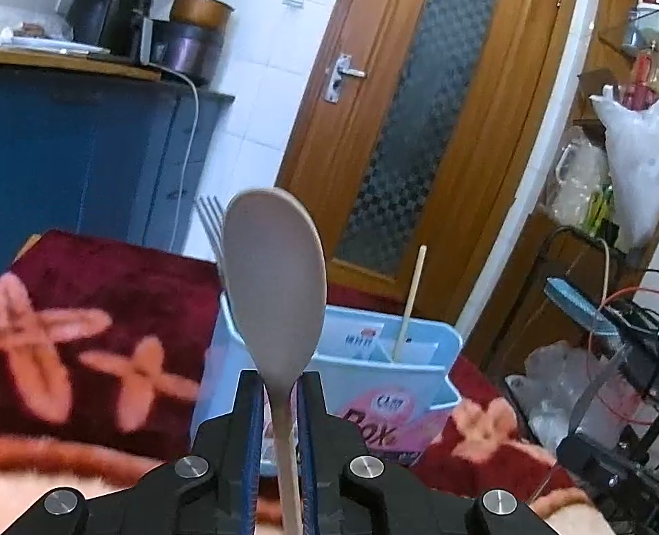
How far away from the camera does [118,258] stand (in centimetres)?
45.3

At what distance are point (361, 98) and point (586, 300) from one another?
1.09m

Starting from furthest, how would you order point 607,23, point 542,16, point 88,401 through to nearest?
point 542,16, point 607,23, point 88,401

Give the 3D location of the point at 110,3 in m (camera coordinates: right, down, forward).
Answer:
(-0.572, -0.726, 0.882)

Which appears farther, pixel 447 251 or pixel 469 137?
pixel 447 251

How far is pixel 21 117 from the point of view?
22.01 inches

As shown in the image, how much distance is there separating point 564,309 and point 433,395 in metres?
0.42

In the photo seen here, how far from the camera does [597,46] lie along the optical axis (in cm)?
116.3

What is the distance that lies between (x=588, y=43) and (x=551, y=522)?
158.4cm

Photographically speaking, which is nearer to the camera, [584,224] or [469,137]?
[584,224]

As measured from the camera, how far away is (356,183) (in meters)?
1.51

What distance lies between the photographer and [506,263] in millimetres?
1476

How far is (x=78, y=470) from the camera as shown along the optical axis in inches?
7.83

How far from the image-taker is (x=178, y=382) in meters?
0.31

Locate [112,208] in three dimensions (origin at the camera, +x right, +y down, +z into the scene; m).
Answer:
(-0.573, -0.159, 1.022)

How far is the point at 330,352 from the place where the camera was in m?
0.31

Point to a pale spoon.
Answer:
[276,277]

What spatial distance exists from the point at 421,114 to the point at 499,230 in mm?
529
